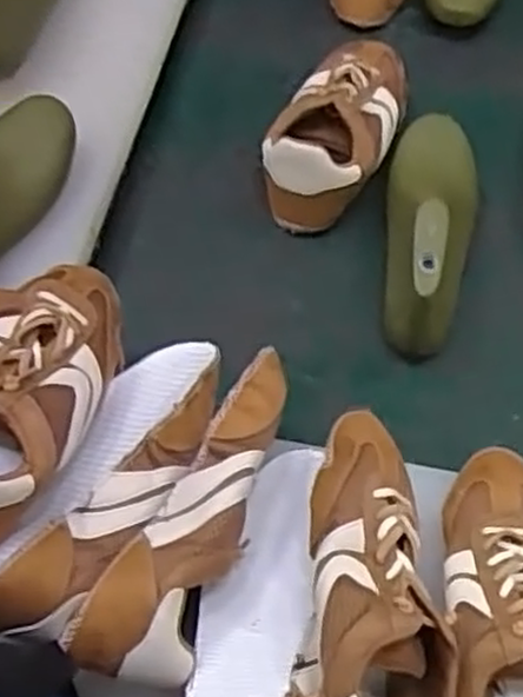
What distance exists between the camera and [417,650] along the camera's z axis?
508 mm

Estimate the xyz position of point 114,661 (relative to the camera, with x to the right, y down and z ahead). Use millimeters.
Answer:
(-89, 188, 508)

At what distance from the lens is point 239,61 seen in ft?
3.178

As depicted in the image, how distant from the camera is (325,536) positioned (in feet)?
1.739

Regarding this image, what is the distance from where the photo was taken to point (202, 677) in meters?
0.511

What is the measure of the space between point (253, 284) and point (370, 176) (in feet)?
0.478

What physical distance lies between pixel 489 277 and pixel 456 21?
11.88 inches

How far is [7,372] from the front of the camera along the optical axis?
57.0 cm

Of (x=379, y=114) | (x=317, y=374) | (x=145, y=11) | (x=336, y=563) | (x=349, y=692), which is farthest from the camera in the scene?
(x=145, y=11)

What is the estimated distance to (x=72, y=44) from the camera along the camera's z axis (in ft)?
3.017

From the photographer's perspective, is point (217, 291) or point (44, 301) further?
point (217, 291)

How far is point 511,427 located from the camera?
0.719 metres

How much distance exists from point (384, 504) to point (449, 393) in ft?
0.767

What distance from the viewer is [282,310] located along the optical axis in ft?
2.636

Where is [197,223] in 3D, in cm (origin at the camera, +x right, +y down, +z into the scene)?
(-6.0, -11.5, 84.2)

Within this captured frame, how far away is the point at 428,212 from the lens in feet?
2.396

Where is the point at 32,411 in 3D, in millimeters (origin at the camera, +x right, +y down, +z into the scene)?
(-146, 41, 557)

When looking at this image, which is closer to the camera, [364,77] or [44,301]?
[44,301]

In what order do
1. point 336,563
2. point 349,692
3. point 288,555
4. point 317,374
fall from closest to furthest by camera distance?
point 349,692 → point 336,563 → point 288,555 → point 317,374

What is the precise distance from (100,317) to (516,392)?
14.04 inches

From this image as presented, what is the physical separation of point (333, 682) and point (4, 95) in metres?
0.654

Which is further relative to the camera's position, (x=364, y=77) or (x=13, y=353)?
(x=364, y=77)

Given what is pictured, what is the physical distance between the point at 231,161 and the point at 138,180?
90mm
